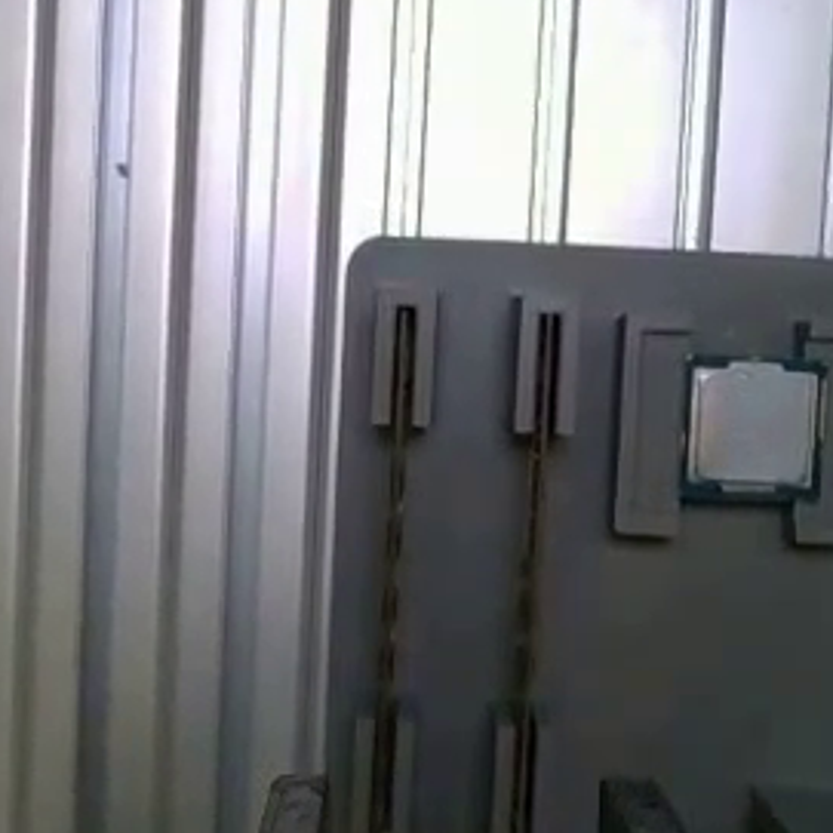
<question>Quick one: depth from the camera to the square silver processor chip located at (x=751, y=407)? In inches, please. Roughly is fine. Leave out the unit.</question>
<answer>12</answer>
